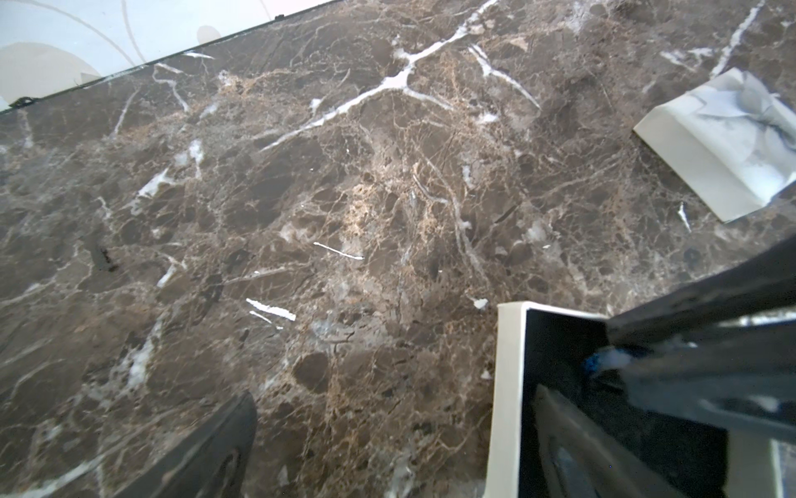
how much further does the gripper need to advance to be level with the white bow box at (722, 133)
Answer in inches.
4.2 inches.
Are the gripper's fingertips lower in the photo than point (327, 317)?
Yes.
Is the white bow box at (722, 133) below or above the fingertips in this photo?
Above.
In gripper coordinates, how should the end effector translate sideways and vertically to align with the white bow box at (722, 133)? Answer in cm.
Right by 18.8 centimetres; up by 7.0 centimetres.
